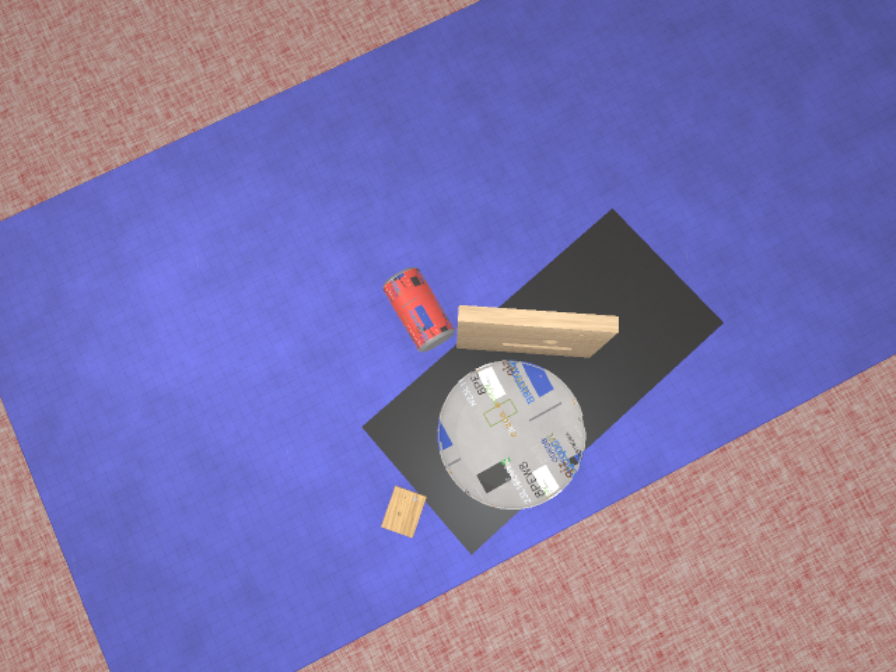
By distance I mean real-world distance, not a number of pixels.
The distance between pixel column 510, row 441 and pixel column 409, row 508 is 18.8 cm.
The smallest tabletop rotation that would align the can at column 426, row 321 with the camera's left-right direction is 60°.
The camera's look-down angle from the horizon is 79°.
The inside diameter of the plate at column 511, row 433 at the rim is 22.6 cm.
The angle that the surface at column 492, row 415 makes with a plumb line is 90°.
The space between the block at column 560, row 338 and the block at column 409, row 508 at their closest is 23.5 cm.
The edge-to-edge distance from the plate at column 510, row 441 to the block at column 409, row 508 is 4.7 cm.
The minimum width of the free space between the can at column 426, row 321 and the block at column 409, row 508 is 20.9 cm.
